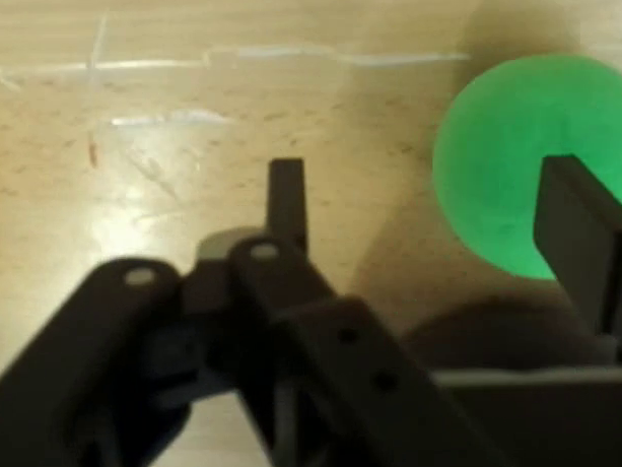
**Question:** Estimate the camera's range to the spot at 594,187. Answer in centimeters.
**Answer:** Its depth is about 14.1 cm.

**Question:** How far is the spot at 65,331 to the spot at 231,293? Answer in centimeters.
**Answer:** Estimated: 2.6 cm.

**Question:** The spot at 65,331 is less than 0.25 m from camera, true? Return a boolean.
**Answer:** True

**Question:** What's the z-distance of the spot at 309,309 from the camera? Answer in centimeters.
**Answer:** I'd say 9.7 cm.

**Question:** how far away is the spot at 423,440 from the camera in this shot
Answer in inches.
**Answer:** About 3.0 in from the camera.

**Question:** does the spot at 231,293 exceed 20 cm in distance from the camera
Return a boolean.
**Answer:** False

